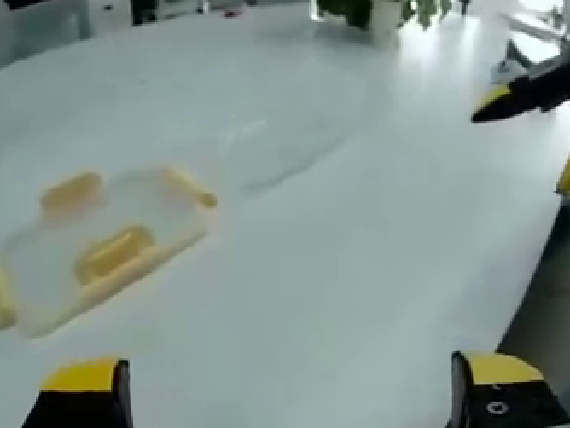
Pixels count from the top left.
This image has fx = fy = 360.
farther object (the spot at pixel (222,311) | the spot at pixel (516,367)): spot at pixel (222,311)
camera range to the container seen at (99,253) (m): 0.210
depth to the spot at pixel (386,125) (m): 0.429
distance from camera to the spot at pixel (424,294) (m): 0.233
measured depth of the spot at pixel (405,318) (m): 0.218
